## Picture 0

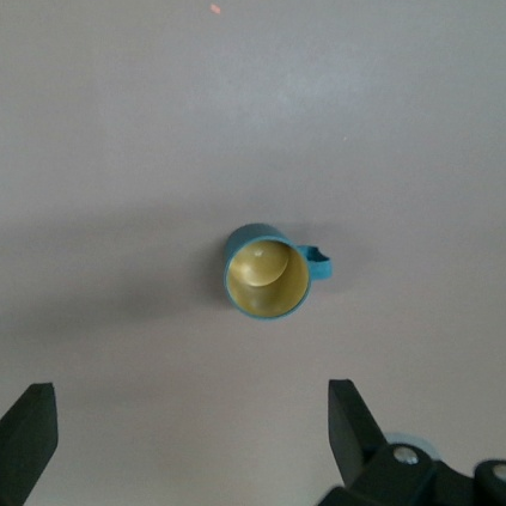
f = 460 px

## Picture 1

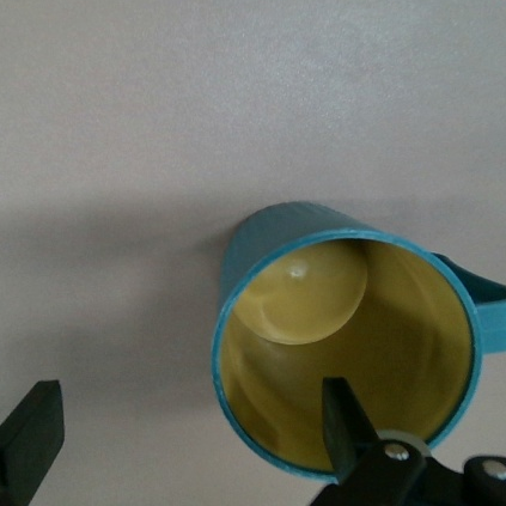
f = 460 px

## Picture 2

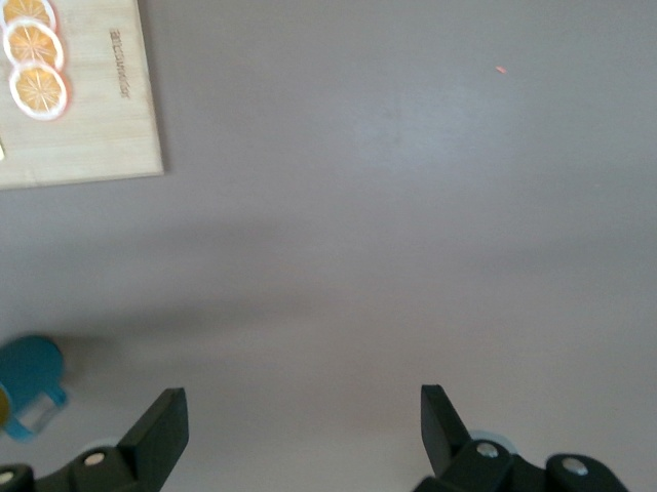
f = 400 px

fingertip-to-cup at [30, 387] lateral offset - left 32.2 cm
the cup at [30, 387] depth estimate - 43.9 cm
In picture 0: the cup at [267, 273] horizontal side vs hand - right
